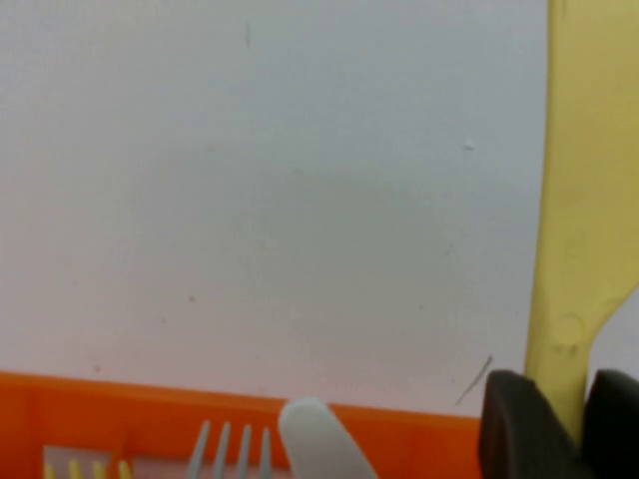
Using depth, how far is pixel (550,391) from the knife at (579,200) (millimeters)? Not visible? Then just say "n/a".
38 mm.
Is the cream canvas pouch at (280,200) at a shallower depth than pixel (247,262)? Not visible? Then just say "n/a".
n/a
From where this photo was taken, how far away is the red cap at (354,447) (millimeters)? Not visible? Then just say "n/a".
n/a
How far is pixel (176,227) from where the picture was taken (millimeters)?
268 mm.
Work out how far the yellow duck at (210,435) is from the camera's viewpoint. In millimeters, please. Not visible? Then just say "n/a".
n/a
